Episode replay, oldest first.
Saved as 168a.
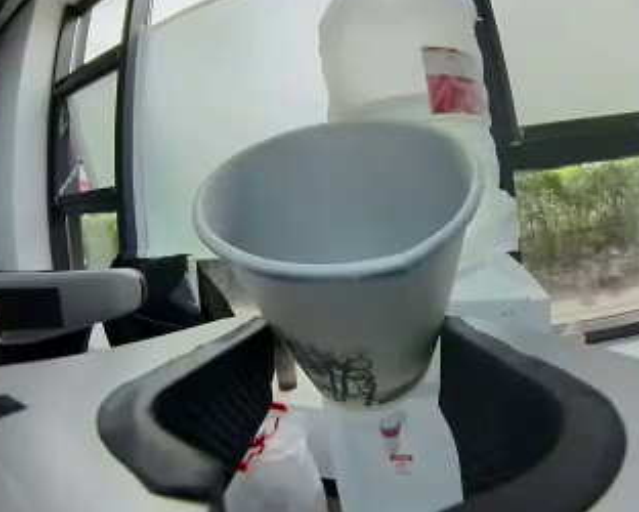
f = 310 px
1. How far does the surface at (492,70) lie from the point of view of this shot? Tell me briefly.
Maybe 753 millimeters.
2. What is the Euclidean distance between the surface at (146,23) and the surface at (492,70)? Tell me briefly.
They're about 1807 millimeters apart.
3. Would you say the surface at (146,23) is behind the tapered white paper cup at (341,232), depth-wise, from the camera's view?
Yes
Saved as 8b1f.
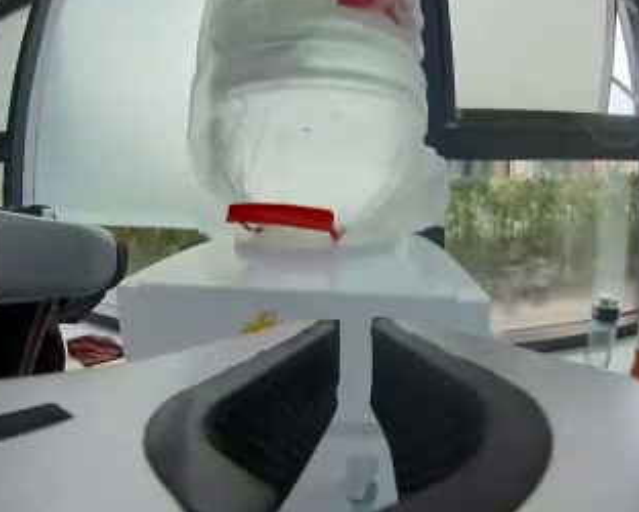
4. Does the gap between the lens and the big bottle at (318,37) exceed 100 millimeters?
Yes
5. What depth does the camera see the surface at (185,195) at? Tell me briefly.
1033 millimeters.
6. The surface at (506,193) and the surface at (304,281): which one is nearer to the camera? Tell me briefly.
The surface at (304,281) is nearer the lens.
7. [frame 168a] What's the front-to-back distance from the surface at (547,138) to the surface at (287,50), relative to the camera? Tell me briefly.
313 millimeters behind.
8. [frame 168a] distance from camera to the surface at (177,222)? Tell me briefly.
Close to 1460 millimeters.
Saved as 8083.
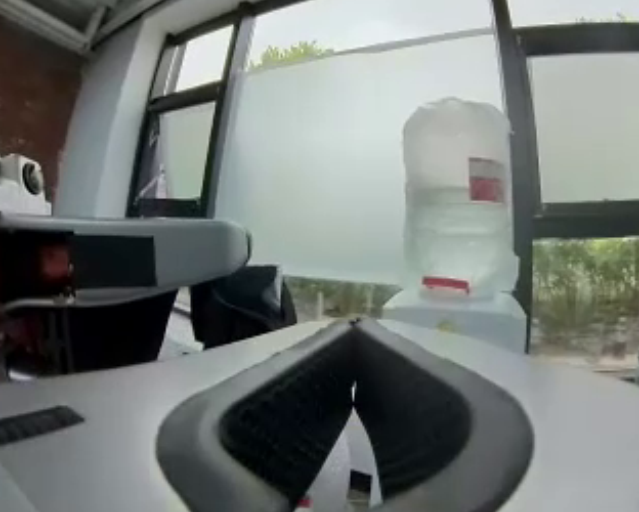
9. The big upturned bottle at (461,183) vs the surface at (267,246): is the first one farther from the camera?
No
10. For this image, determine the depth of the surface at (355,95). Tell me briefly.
Somewhere near 1444 millimeters.
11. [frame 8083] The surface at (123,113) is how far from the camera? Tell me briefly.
Somewhere near 2024 millimeters.
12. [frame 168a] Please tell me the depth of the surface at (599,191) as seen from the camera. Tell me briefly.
The depth is 820 millimeters.
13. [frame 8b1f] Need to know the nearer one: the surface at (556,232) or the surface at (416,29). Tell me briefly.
That would be the surface at (416,29).
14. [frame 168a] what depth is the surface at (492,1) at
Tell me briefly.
Estimated at 736 millimeters.
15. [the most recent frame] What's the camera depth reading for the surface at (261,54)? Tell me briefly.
It's roughly 1744 millimeters from the lens.
